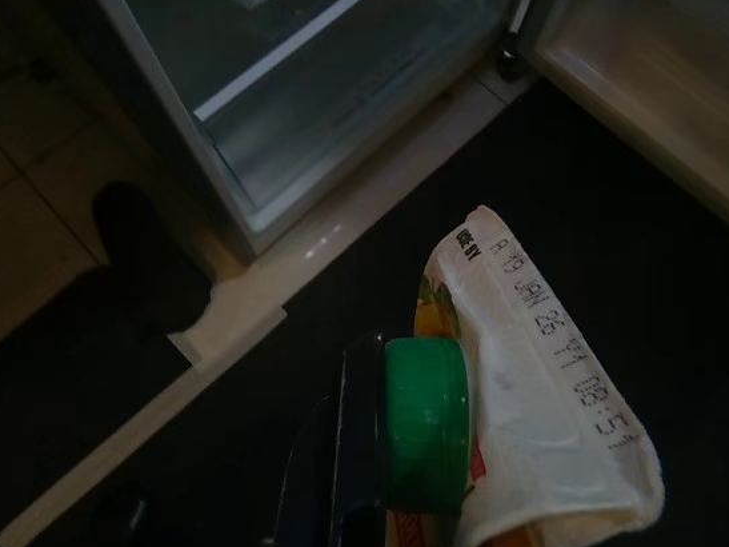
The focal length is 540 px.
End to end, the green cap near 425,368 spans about 28 mm.
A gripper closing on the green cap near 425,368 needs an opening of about 13 mm.
